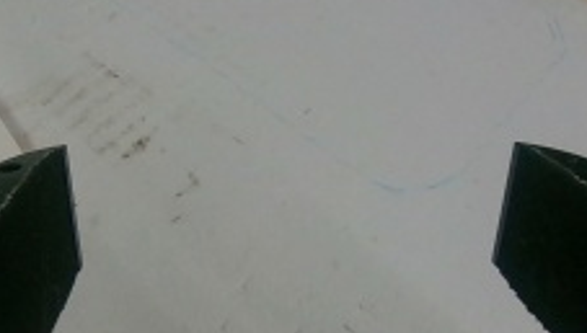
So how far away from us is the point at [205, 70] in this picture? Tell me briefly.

About 29 cm from the camera.

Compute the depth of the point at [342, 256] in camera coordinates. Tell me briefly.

Roughly 23 cm.

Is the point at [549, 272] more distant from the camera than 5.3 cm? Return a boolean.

True

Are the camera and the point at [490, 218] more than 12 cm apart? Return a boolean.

True

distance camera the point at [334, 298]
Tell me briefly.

Close to 22 cm.

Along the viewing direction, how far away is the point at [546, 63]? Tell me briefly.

I'd estimate 32 cm.

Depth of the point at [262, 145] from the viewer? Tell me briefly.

26 cm from the camera.

